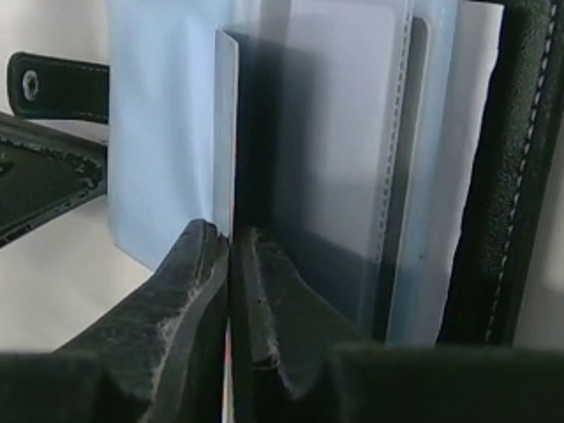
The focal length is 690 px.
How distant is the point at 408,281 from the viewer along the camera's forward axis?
0.142 meters

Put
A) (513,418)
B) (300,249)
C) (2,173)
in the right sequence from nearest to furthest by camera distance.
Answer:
(513,418)
(300,249)
(2,173)

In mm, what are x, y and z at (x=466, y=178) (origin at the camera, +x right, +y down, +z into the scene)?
(36, -6, 137)

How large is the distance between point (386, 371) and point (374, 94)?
0.108 m

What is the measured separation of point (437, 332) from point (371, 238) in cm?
2.5

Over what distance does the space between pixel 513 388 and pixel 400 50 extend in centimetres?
10.5

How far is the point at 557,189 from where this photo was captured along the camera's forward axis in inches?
5.34

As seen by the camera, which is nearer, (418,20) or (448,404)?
(448,404)

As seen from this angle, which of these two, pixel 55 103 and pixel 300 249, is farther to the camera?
pixel 55 103

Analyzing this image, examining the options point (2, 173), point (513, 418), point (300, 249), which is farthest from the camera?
point (2, 173)

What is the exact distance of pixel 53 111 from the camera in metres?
0.222

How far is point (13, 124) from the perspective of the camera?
0.695 feet

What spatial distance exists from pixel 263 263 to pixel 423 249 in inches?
1.51

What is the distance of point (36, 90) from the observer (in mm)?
222

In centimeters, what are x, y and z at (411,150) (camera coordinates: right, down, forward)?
(2.5, -1.2, 13.6)

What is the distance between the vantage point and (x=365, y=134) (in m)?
0.140

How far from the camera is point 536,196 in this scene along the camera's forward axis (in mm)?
126

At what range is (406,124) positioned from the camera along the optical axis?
0.135 metres

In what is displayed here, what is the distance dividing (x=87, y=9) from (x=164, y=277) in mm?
183

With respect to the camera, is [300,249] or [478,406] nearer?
[478,406]

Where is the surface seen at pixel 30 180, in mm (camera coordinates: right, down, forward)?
(-78, -9, 210)

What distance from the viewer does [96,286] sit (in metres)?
0.283

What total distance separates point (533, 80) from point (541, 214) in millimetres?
29
